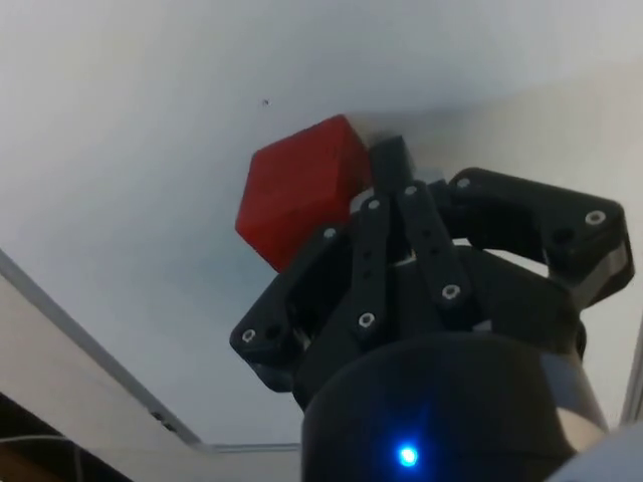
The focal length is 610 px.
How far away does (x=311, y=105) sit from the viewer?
261mm

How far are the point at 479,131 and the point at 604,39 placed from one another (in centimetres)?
5.8

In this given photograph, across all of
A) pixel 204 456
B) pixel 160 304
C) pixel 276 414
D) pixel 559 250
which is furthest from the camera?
pixel 204 456

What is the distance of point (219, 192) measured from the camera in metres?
0.308

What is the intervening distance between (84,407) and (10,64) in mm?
385

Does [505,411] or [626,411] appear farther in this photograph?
[626,411]

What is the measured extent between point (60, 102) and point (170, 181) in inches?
2.36

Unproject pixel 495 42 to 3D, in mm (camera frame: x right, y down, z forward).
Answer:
(64, -78, 230)

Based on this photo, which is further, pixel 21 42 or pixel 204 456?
pixel 204 456

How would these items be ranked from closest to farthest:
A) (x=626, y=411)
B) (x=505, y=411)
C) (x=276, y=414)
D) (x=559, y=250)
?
1. (x=505, y=411)
2. (x=559, y=250)
3. (x=626, y=411)
4. (x=276, y=414)

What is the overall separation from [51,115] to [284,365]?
0.185 metres

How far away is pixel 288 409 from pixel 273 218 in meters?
0.311

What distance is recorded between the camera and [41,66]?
261mm

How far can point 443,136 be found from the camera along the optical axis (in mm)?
266

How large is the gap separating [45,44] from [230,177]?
9.6 centimetres

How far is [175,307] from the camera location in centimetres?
39.8

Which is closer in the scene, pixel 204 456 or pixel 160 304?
pixel 160 304

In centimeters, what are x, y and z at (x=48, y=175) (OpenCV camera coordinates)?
(-14.0, -3.9, 31.3)

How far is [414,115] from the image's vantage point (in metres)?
0.259

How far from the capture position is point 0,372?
0.524 m

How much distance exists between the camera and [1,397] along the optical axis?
1.889 ft

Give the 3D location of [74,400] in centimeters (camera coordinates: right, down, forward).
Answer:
(-22.3, 13.3, 55.4)

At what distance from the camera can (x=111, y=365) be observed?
472 mm
